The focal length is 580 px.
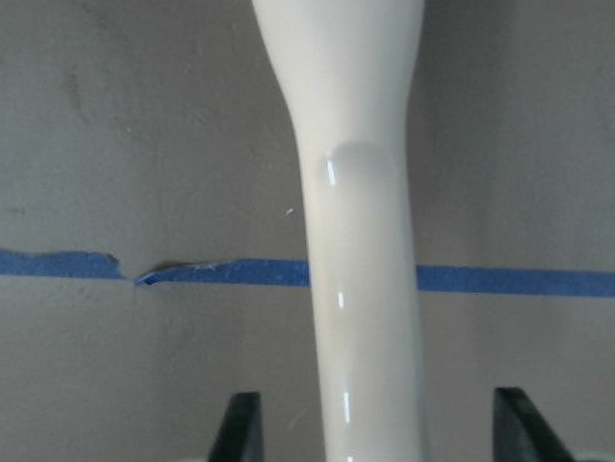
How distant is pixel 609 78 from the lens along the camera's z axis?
170 mm

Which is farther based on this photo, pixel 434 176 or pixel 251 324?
pixel 251 324

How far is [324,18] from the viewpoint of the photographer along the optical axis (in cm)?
10.9

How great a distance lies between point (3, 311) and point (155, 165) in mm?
78

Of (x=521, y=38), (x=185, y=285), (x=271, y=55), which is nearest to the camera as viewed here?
(x=271, y=55)

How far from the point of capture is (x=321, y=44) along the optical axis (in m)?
0.11

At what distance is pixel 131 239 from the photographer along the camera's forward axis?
0.638 feet

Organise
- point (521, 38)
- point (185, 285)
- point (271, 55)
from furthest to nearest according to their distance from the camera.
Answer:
point (185, 285) > point (521, 38) > point (271, 55)

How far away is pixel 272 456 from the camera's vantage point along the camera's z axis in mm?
231

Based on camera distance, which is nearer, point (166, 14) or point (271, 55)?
point (271, 55)

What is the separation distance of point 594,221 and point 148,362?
0.530 feet

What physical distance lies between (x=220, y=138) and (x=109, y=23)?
1.77 inches

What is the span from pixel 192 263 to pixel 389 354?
9.1 cm

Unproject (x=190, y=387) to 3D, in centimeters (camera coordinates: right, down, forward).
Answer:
(-4.3, 5.7, 21.8)

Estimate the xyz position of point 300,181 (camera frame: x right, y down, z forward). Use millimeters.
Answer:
(-2, -16, 185)

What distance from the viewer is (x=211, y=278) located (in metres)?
0.20

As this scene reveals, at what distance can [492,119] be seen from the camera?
175 mm

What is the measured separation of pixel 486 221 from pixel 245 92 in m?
0.09

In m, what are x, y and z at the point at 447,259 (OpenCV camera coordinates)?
(0.047, 0.009, 0.195)

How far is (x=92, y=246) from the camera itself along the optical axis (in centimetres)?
19.6

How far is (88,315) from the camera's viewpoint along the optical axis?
0.21 m

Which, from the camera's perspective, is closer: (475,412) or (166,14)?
(166,14)

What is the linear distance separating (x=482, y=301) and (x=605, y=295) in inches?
1.70
